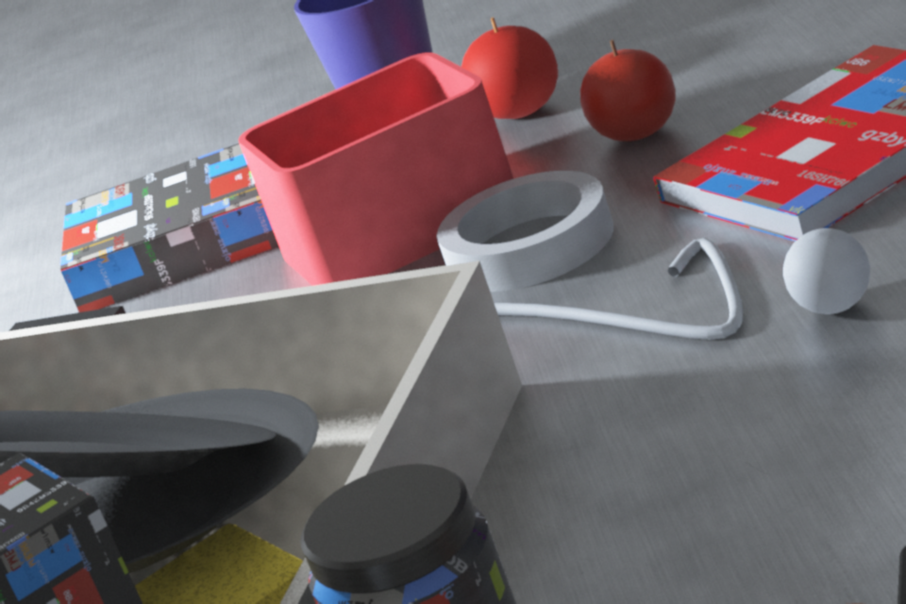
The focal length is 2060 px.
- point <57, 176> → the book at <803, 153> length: 657 mm.
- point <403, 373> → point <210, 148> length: 510 mm.
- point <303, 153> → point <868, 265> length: 420 mm.
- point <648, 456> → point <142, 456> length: 236 mm.
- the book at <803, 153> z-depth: 1170 mm.
